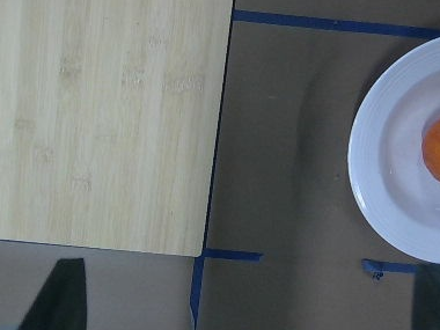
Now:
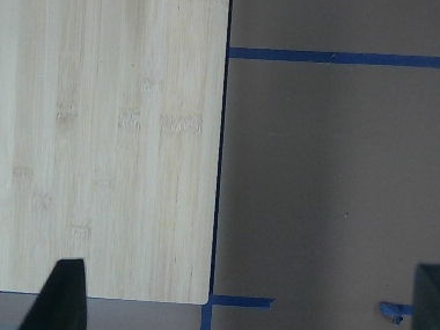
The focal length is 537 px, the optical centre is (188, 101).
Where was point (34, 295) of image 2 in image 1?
[32, 244]
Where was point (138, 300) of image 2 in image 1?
[134, 251]
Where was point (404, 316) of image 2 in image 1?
[384, 274]
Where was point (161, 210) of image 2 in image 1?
[160, 166]
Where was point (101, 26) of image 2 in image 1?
out of view
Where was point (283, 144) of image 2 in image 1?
[281, 107]
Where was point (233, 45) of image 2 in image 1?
[238, 8]
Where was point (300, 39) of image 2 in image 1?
[304, 5]
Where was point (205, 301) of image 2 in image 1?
[198, 254]
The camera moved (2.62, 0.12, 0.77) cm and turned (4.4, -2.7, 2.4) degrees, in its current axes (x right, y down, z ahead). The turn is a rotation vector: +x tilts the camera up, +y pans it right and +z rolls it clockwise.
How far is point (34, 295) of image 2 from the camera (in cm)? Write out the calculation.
Match in image 1: (32, 244)
Lens distortion: small
With the camera's turn undone = (32, 244) rotated by (-4.4, 2.7, -2.4) degrees = (63, 293)
Parallax in x = 63 − 34 = 29 px
Pixels from centre = 63 − 188 = -125 px
Depth = (focal length × move right − pixels from centre × move ahead) / parallax = (537 × 2.62 − (-125) × 0.77) / 29 = (1406.94 − (-96.25)) / 29 = 1503.19 / 29 = 51.8 cm
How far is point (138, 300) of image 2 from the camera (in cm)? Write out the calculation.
Match in image 1: (134, 251)
Lens distortion: small
With the camera's turn undone = (134, 251) rotated by (-4.4, 2.7, -2.4) degrees = (166, 298)
Parallax in x = 166 − 138 = 28 px
Pixels from centre = 166 − 188 = -22 px
Depth = (focal length × move right − pixels from centre × move ahead) / parallax = (537 × 2.62 − (-22) × 0.77) / 28 = (1406.94 − (-16.94)) / 28 = 1423.88 / 28 = 50.9 cm
